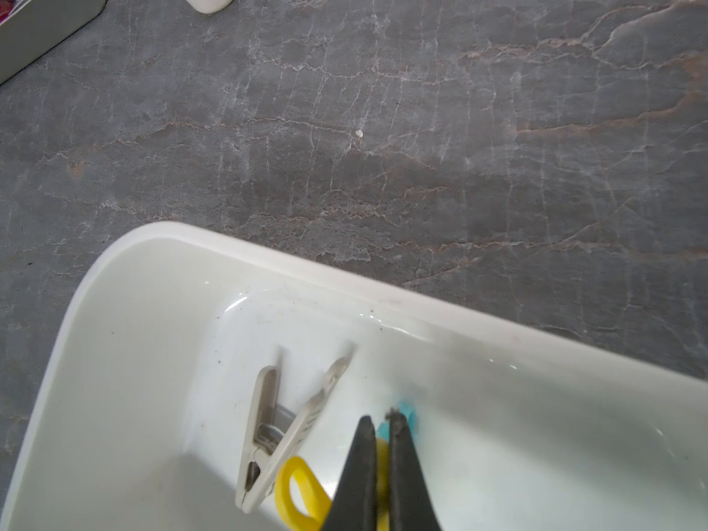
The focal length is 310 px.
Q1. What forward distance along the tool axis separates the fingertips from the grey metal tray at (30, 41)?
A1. 257 millimeters

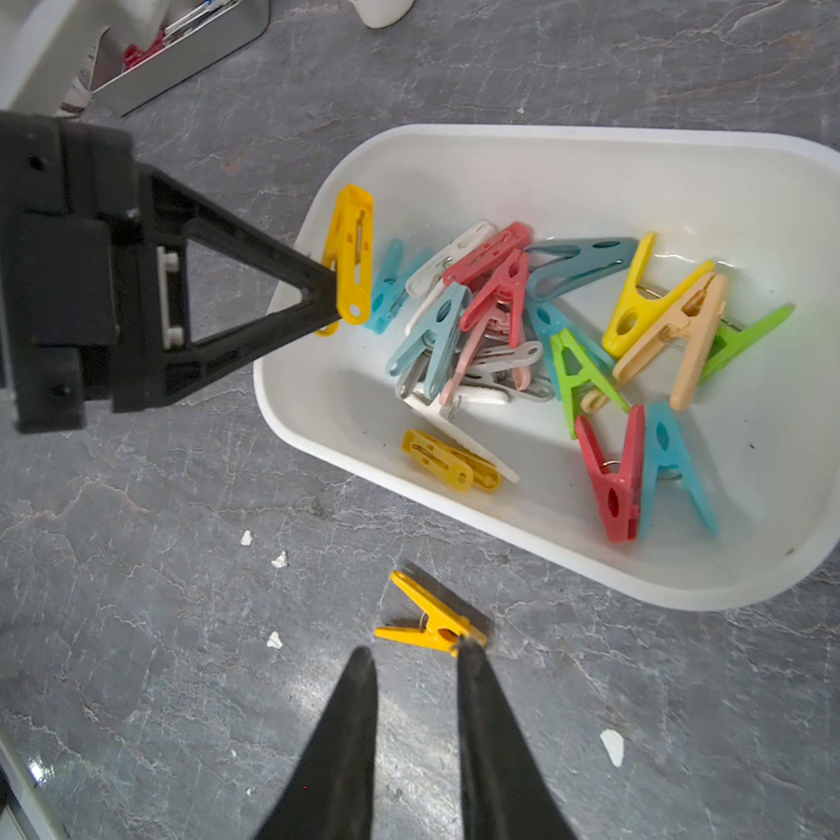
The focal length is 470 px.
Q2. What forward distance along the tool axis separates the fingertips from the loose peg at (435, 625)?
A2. 98 millimeters

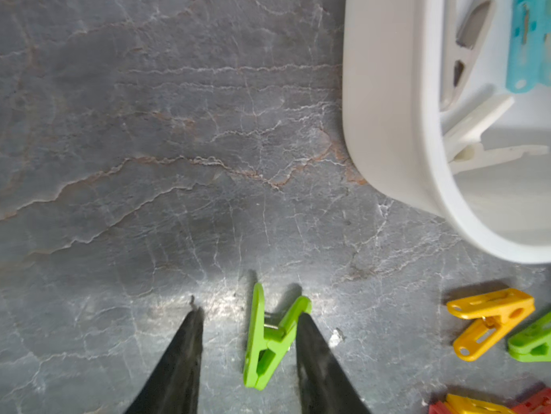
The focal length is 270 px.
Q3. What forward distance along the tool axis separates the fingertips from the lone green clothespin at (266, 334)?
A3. 21 millimeters

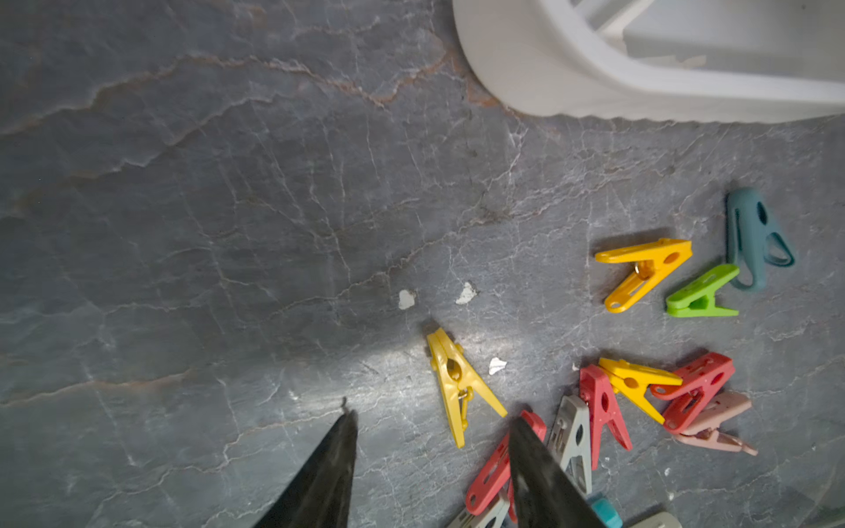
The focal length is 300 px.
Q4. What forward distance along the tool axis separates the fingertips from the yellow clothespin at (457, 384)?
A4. 35 millimeters

